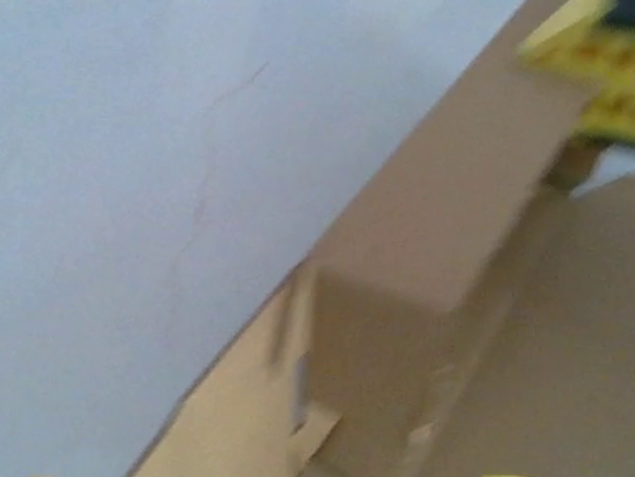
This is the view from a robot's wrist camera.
Of pixel (491,446) and pixel (443,178), which has the smaller depth?
=> Pixel (443,178).
Give me the depth of pixel (538,58). No need to be exact. Don't use digits.
=> Ten inches.
Compare the depth of pixel (334,339) and pixel (561,0); which is closer to the camera?
=> Pixel (334,339).
what's the real distance pixel (561,0) to pixel (538,58)
No need to be exact. Don't use digits.
=> Two inches.
What's the length of the vector from pixel (153,76) to pixel (443,178)? No need to be exact. Don't use digits.
=> Eleven inches.
What's the spatial distance between pixel (91,87) and pixel (334,339)? No need to be exact. Don't use digits.
=> Eleven inches.
Checking: how far is pixel (91,87) from my camera right now? No need to be exact. Don't use digits.
=> Sixteen inches.
10 inches: is pixel (153,76) farther than that from the camera? Return a boolean.
=> True
